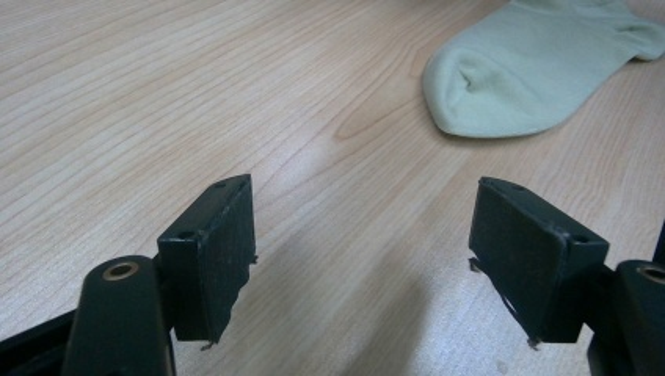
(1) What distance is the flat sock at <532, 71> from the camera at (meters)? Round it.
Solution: approx. 0.18 meters
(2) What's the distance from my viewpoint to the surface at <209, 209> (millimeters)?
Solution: approx. 75 millimeters
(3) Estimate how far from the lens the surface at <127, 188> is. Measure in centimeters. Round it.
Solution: approx. 12 centimeters
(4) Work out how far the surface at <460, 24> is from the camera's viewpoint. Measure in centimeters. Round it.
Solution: approx. 21 centimeters
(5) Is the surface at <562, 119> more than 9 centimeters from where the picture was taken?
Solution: yes
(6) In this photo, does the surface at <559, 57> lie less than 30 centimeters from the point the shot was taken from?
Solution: yes
